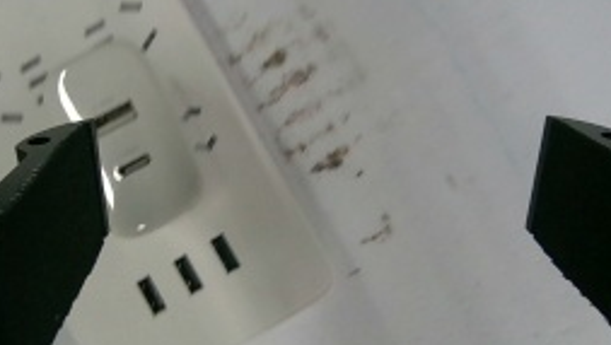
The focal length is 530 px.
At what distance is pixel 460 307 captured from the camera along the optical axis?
20.9 cm

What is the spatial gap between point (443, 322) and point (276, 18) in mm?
135

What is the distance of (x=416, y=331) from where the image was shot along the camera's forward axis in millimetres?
207

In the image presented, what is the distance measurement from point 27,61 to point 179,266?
0.087 metres

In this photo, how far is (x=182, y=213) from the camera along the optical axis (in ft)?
0.568

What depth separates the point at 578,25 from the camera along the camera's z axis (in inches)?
8.51

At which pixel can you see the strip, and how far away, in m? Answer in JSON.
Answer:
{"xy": [18, 3], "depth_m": 0.170}

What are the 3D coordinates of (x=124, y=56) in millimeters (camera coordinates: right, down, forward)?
(-62, -40, 173)

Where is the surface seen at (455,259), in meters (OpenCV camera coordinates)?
(0.057, 0.033, 0.209)

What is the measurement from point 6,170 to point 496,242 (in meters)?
0.181

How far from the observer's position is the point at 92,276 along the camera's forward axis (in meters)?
0.170

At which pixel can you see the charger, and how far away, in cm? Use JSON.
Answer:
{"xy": [126, 148], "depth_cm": 17.2}

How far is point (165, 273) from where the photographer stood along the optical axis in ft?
0.564

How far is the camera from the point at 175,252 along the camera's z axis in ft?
0.566

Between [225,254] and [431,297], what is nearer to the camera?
[225,254]

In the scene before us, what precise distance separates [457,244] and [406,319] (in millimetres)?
35

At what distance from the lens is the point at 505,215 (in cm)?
21.1

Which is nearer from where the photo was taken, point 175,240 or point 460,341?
point 175,240
